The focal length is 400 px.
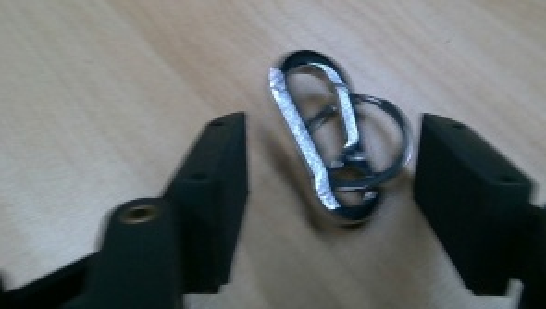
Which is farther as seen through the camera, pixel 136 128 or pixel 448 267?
pixel 136 128

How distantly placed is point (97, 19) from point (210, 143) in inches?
3.45

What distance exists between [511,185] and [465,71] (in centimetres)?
6.6

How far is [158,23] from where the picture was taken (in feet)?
0.45

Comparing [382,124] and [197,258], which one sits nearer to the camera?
[197,258]

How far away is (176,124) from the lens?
12.1 centimetres

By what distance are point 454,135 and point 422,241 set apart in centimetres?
3.3

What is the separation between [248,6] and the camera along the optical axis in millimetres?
137

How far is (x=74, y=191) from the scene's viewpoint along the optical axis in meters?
0.12

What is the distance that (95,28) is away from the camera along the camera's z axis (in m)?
0.14

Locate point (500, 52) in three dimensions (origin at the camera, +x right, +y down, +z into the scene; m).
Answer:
(0.072, -0.032, 0.120)

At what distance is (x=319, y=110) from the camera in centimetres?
11.6

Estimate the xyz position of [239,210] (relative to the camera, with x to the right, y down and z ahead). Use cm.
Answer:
(-0.7, 1.2, 8.7)

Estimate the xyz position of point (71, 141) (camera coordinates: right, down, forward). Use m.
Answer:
(-0.059, -0.004, 0.122)

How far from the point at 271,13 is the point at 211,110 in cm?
4.1

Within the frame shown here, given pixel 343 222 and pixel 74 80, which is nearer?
pixel 343 222

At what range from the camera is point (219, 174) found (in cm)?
7.2

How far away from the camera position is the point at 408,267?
0.324 ft

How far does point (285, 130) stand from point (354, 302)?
0.162 feet

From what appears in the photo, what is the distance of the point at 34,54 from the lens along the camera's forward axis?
0.448 ft

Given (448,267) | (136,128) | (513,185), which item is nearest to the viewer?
(513,185)

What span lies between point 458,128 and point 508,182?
2.1cm

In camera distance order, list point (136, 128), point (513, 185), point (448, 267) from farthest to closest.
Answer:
point (136, 128) → point (448, 267) → point (513, 185)
